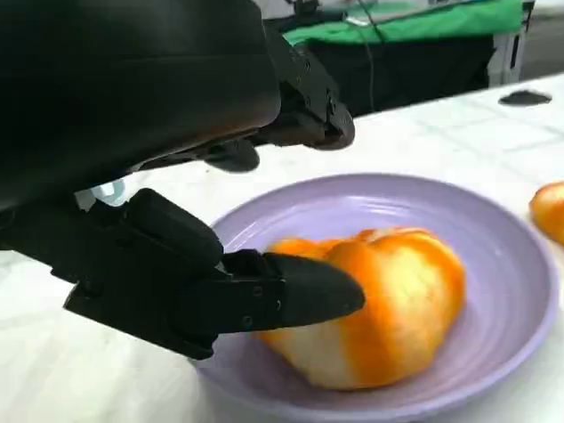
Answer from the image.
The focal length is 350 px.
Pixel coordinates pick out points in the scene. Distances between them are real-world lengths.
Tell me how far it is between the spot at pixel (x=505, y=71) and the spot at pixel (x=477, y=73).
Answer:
68 mm
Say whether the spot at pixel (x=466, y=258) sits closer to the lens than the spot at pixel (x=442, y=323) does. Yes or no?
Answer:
No
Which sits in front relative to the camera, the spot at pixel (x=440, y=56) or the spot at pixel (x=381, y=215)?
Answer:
The spot at pixel (x=381, y=215)
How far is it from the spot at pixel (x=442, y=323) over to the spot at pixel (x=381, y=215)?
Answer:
122 mm
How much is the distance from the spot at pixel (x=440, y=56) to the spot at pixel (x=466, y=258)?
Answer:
696 mm
